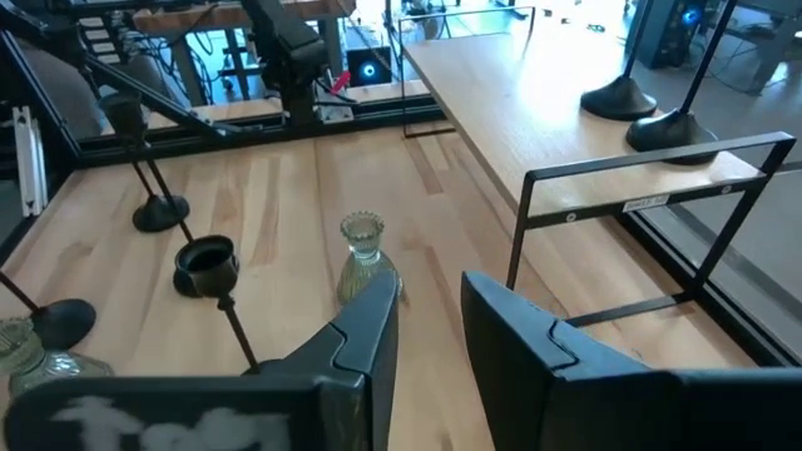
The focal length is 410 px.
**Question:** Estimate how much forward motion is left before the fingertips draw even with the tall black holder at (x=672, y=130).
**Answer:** 23.2cm

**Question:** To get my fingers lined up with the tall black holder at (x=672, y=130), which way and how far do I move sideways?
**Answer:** right: 20.7cm

